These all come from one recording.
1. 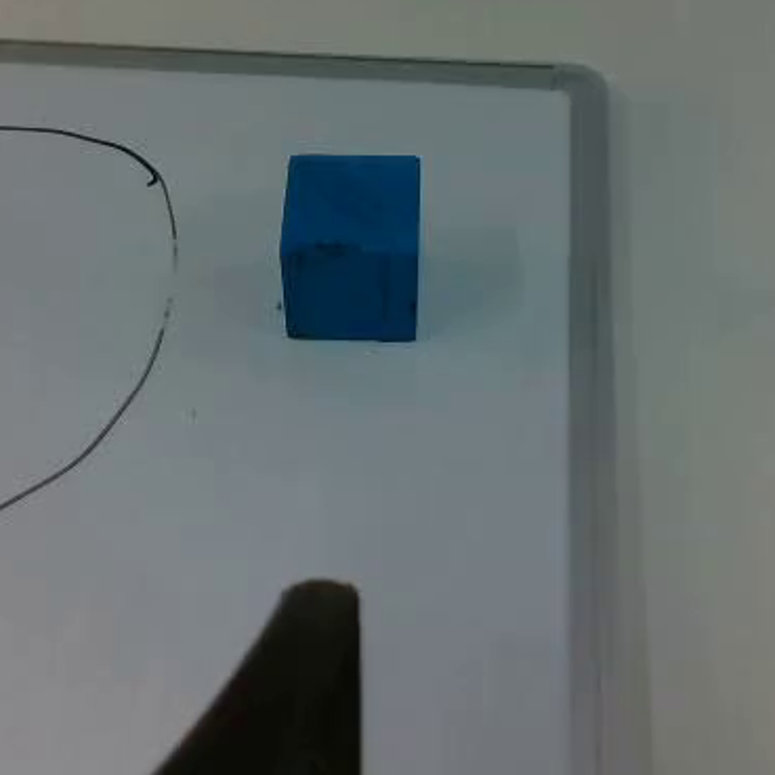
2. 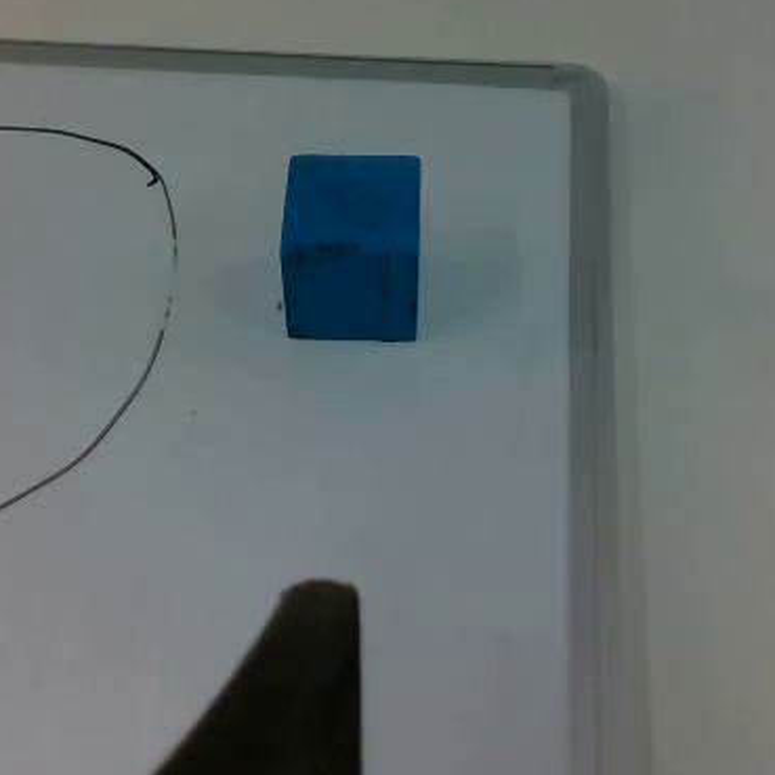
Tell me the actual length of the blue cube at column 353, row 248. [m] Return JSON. {"result_m": 0.07}
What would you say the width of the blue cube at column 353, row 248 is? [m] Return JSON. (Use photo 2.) {"result_m": 0.05}
